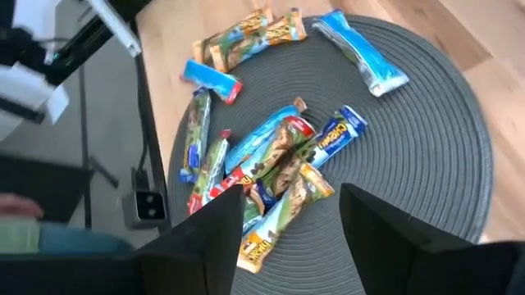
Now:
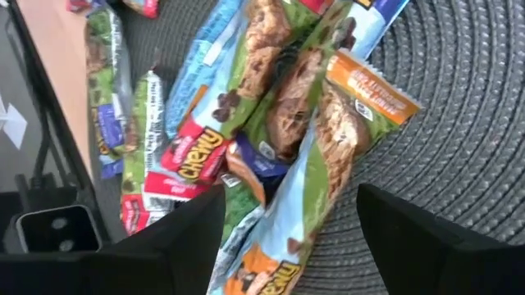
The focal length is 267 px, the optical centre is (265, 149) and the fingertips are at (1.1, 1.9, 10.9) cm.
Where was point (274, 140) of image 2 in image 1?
[274, 188]
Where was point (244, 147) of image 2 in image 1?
[260, 187]
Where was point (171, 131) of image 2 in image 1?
[228, 171]
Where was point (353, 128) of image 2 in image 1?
[304, 193]
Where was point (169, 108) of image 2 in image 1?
[229, 160]
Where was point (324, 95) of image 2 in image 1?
[297, 177]
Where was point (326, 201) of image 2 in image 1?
[287, 219]
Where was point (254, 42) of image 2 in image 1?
[276, 146]
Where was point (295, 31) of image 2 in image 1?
[294, 145]
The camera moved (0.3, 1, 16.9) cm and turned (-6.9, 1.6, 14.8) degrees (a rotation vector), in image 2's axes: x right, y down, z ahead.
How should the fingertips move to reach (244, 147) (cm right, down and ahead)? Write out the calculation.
Match in image 1: (260, 187)
Lens distortion: small
Corrected for the turn = (260, 187) rotated by (6.9, -1.6, -14.8) degrees = (258, 156)
Shift in x = 258 − 244 = 14 px
Pixels from centre = 258 − 265 = -7 px
Depth = (focal length × move right − pixels from centre × move ahead) / shift = (267 × 0.3 − (-7) × 16.9) / 14 = (80.1 − (-118.3)) / 14 = 198.4 / 14 = 14.2 cm
Right of the camera = (x − centre x) × depth / focal length = (244 − 265) × 14.2 / 267 = -1.1 cm
Down from the camera = (y − centre y) × depth / focal length = (147 − 149) × 14.2 / 267 = -0.1 cm
From the fingertips = (right, down, depth) − fingertips = (-1.1, -0.1, 14.2) − (1.1, 1.9, 10.9) = (-2.2, -2.0, 3.3) cm
Would the fingertips close on that exact spot? no
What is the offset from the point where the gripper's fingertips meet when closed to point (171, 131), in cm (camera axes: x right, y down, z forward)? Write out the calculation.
Match in image 1: (228, 171)
Lens distortion: small
Corrected for the turn = (228, 171) rotated by (6.9, -1.6, -14.8) degrees = (223, 149)
Shift in x = 223 − 171 = 52 px
Pixels from centre = 223 − 265 = -42 px
Depth = (focal length × move right − pixels from centre × move ahead) / shift = (267 × 0.3 − (-42) × 16.9) / 52 = (80.1 − (-709.8)) / 52 = 789.9 / 52 = 15.2 cm
Right of the camera = (x − centre x) × depth / focal length = (171 − 265) × 15.2 / 267 = -5.4 cm
Down from the camera = (y − centre y) × depth / focal length = (131 − 149) × 15.2 / 267 = -1.0 cm
From the fingertips = (right, down, depth) − fingertips = (-5.4, -1.0, 15.2) − (1.1, 1.9, 10.9) = (-6.5, -2.9, 4.3) cm
Would the fingertips close on that exact spot? no
